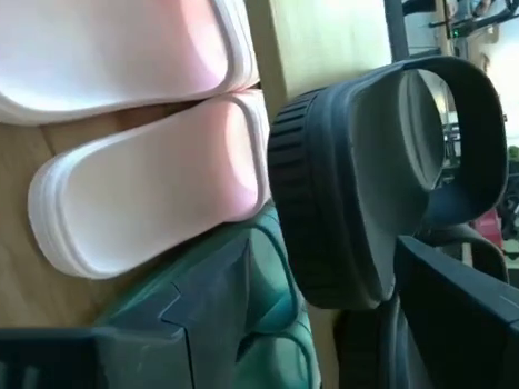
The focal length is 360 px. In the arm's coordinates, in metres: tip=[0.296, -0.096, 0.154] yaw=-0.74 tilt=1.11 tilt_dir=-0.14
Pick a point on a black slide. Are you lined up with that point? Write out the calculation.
Black slide: at (375, 167)
Going straight down, the gripper lands at: (313, 250)
Offset right in the picture ≈ 0.058 m
Offset up in the picture ≈ 0.038 m
Picture right, in the arm's axes = (cos(yaw), sin(yaw)) = (cos(-0.74), sin(-0.74)) = (0.738, -0.674)
Picture up, in the arm's axes = (-sin(yaw), cos(yaw)) = (0.674, 0.738)
Move = offset right × picture right + offset up × picture up = 0.058 × (0.738, -0.674) + 0.038 × (0.674, 0.738) = (0.068, -0.011) m
Target = tip + move = (0.296, -0.096) + (0.068, -0.011) = (0.364, -0.107) m
Distance to move = √(0.068² + (-0.011)²) = 0.069 m
Lined up (within 0.02 m)? 0.069 ≥ 0.02, so no
